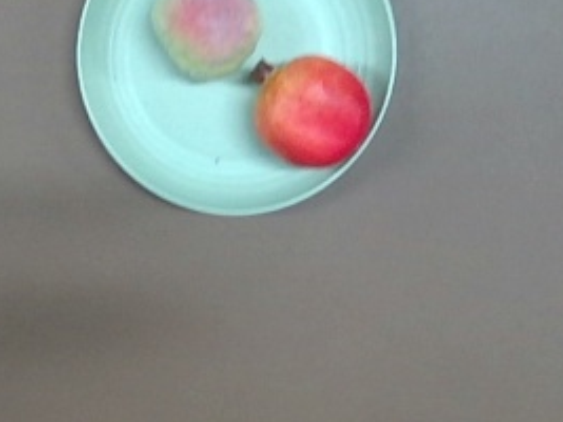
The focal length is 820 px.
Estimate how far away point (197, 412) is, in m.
0.634
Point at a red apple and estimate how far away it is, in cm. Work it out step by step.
Location: (313, 106)
Edges: (255, 115), (370, 106)
Size in pixels = sqrt((370 - 255)**2 + (115 - 106)**2) = 115 px
Actual size ~ 7.7 cm
Depth = focal length * actual size / size in pixels = 820 * 7.7 / 115 = 54.9 cm
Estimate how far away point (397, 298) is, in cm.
61.6
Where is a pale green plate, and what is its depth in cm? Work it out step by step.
Location: (178, 131)
Edges: (76, 52), (395, 52)
Size in pixels = 395 - 76 = 319 px
Actual size ~ 22.7 cm
Depth = focal length * actual size / size in pixels = 820 * 22.7 / 319 = 58.4 cm
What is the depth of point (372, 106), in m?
0.591
